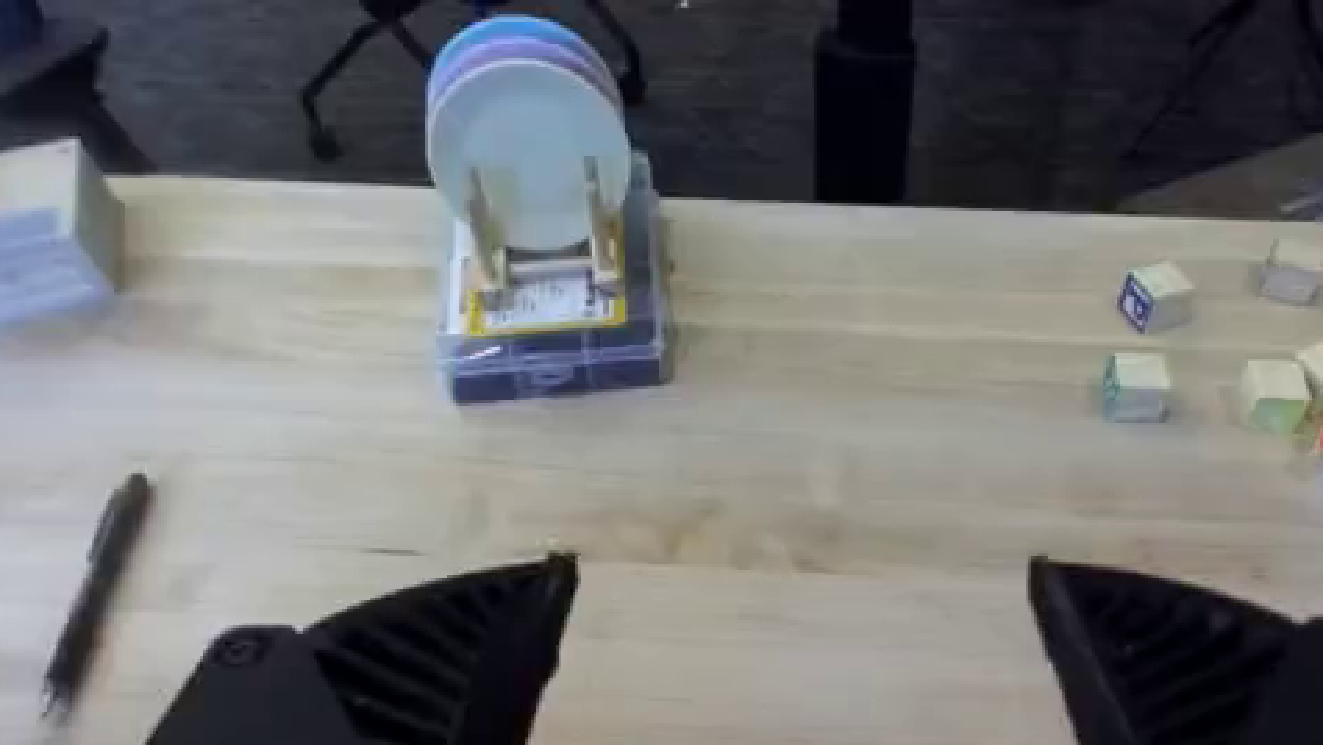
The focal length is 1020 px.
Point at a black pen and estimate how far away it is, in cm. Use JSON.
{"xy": [118, 532], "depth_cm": 54.3}
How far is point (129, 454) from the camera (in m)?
0.58
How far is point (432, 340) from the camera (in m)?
0.64
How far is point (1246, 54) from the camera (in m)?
2.50
